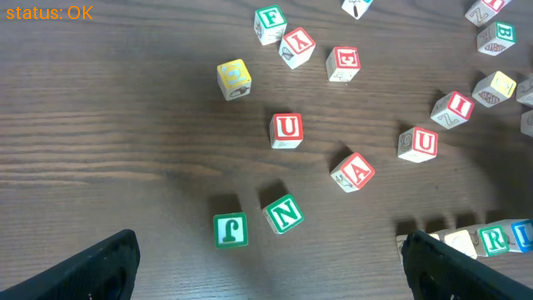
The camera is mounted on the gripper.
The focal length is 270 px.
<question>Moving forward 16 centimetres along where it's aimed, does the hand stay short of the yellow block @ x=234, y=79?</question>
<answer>yes</answer>
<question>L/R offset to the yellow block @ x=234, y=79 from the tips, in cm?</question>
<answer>3.7 centimetres left</answer>
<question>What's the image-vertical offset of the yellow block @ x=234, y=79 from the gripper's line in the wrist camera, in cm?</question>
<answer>1.2 centimetres up</answer>
